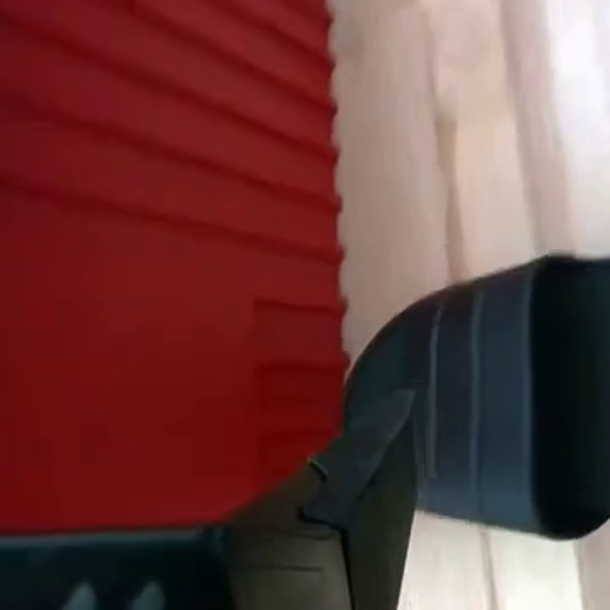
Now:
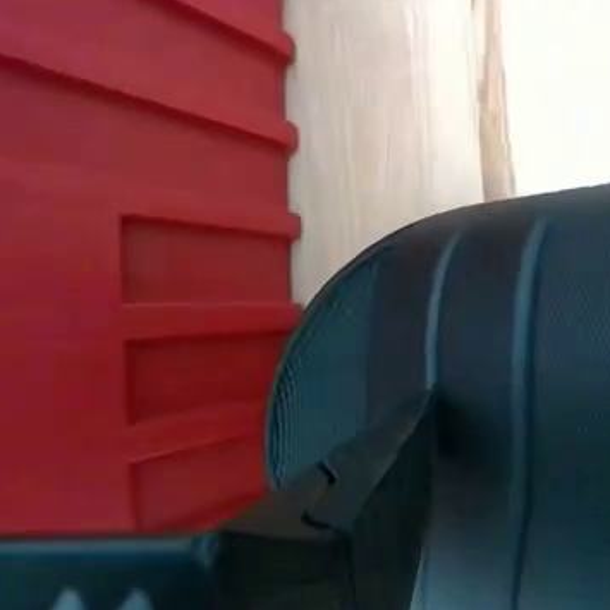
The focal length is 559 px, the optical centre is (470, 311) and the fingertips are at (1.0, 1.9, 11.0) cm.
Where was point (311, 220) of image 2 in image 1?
[354, 301]
